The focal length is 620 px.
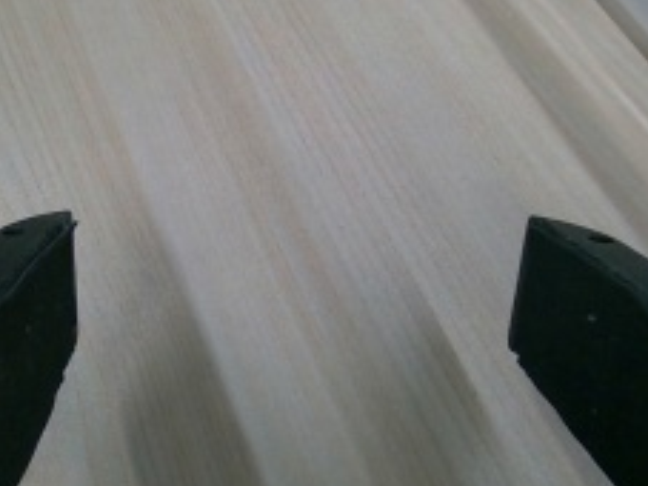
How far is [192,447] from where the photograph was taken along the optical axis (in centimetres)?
11.6

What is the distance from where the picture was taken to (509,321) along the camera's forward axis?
0.427ft

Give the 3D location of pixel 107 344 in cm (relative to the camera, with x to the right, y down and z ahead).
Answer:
(-4.3, 2.0, 12.0)

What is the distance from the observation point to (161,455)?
0.114 metres

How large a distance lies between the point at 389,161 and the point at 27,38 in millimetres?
95

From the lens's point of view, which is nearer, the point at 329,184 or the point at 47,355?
the point at 47,355

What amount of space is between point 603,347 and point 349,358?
5.1 centimetres

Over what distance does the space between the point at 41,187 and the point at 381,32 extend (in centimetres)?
9.0

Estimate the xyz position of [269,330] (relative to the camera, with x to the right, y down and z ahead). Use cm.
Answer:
(-1.1, 1.7, 12.5)

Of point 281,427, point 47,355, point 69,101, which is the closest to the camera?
point 47,355

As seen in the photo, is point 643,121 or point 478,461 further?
point 643,121

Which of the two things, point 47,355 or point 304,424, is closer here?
point 47,355

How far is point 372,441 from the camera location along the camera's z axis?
0.119 m

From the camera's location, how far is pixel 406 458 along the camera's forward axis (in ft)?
0.390

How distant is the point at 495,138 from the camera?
0.146m

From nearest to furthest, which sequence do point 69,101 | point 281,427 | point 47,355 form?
point 47,355, point 281,427, point 69,101

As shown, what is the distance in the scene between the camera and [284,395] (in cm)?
12.1

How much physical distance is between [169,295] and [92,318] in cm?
1.6

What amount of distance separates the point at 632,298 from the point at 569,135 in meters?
0.077

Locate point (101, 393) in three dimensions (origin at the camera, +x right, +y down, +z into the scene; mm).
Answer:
(-43, 29, 117)

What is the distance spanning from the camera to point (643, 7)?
0.151 m

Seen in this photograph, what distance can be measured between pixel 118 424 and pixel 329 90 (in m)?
0.087

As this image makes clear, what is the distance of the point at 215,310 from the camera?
0.125 m
